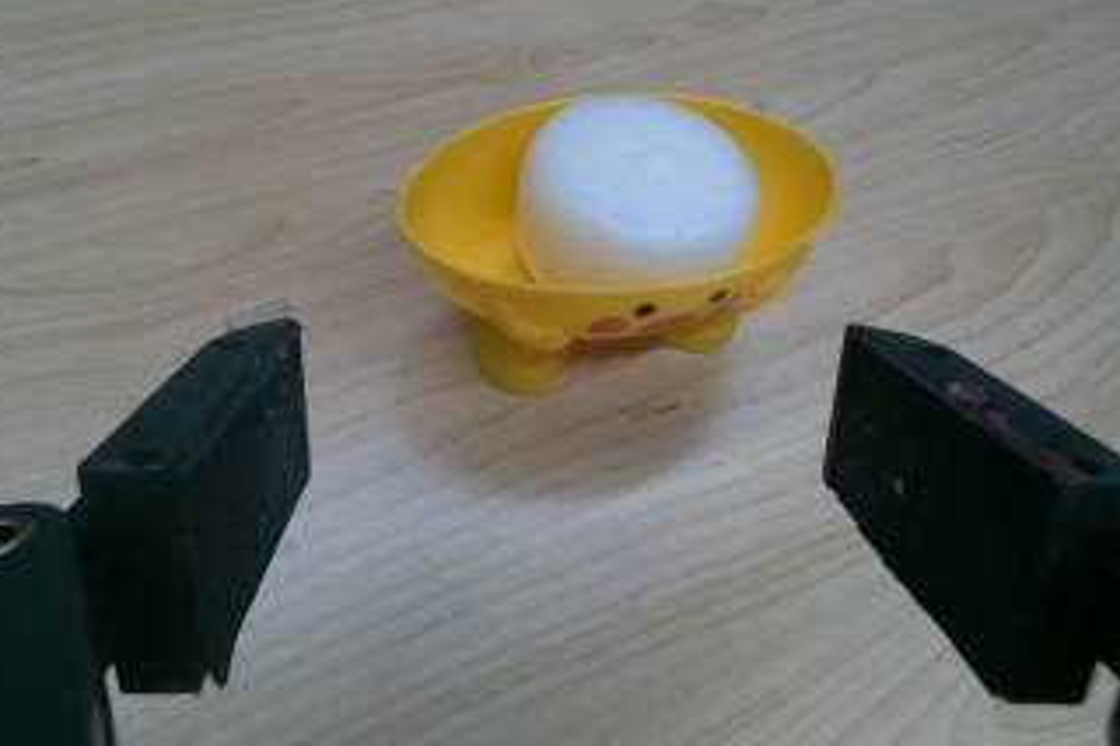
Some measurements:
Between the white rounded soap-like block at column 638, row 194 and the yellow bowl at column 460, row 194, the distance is 53 mm.
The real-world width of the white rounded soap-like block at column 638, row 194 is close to 64 mm.
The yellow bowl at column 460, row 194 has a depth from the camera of 220 mm.
